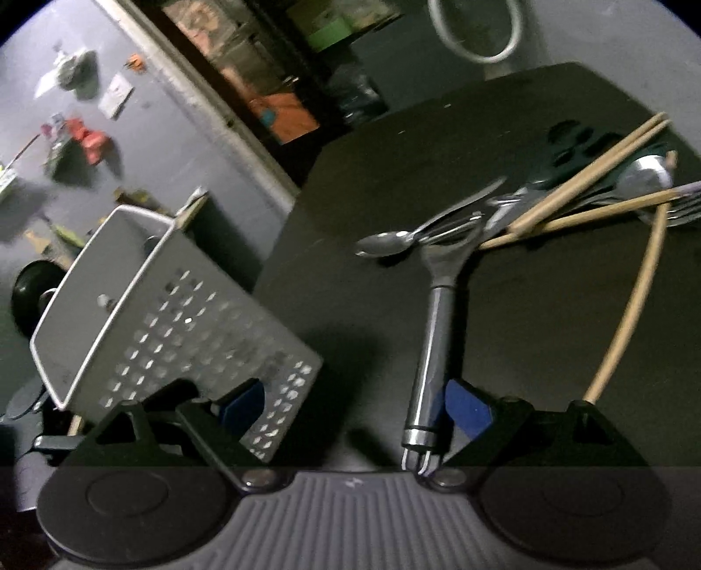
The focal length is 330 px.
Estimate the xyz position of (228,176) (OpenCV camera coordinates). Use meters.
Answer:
(-0.415, -0.429, 0.951)

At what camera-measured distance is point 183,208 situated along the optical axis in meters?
1.052

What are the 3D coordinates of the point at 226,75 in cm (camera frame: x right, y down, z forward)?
(-71.1, -128.4, 136.4)

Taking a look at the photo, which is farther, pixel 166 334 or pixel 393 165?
pixel 393 165

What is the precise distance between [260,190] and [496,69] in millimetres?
787

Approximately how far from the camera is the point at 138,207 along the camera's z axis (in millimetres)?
1016

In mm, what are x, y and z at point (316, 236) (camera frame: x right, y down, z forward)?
(-43, -79, 361)

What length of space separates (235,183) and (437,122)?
2.605ft

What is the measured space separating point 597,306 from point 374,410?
0.486 feet

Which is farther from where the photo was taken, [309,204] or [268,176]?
[268,176]

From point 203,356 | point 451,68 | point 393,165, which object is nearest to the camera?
point 203,356

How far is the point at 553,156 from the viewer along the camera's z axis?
0.218 meters

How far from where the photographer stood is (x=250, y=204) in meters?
1.035

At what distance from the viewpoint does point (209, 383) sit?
6.70 inches

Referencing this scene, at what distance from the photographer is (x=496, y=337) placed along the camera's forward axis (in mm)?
175

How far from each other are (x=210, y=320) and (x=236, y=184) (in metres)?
0.958

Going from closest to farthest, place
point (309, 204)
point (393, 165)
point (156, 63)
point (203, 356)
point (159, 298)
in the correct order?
point (159, 298) → point (203, 356) → point (393, 165) → point (309, 204) → point (156, 63)

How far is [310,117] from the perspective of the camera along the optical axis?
1482mm

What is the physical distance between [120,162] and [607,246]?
4.588 feet

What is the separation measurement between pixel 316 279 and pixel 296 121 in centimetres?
159.0

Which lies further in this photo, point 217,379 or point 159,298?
point 217,379

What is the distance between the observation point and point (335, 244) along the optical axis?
0.329 metres

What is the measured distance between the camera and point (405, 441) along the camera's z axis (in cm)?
15.7
